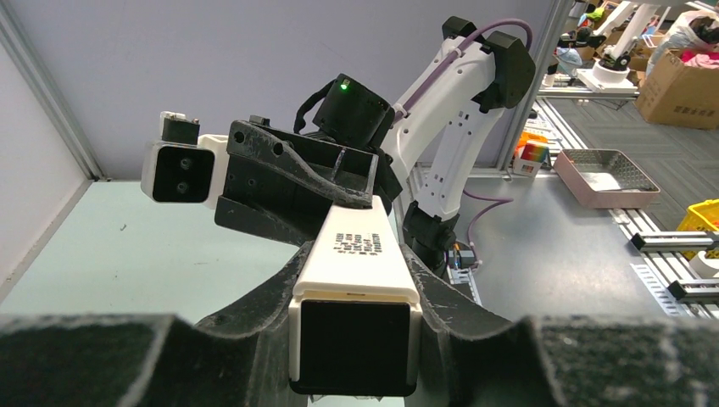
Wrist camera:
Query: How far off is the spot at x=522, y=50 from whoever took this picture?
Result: 431 millimeters
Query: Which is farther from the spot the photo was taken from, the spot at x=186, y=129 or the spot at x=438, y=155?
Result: the spot at x=438, y=155
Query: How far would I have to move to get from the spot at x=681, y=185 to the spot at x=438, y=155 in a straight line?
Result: 2426 millimeters
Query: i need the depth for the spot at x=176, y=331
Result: 34 millimeters
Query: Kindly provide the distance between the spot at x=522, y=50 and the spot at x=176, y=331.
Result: 489 millimeters
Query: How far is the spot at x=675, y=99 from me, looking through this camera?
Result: 2643 millimeters
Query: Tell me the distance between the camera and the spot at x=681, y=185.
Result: 2182 millimeters
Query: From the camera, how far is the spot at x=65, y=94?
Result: 778 millimeters
